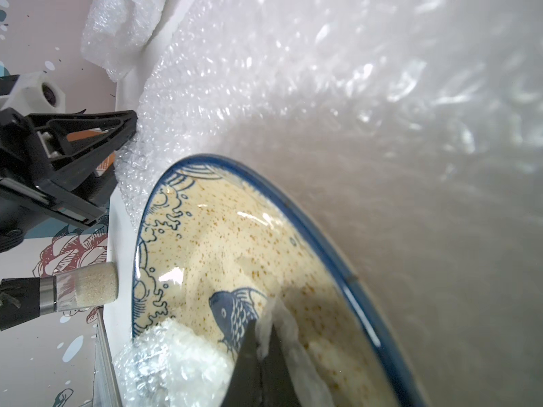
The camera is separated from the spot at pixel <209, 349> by 13.1 cm.
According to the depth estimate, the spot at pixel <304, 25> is 9.1 cm from the camera.
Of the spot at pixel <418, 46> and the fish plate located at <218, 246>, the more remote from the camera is the fish plate located at <218, 246>.
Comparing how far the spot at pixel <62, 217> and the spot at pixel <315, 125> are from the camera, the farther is the spot at pixel <62, 217>.
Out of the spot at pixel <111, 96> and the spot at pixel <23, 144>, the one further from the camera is the spot at pixel <111, 96>.
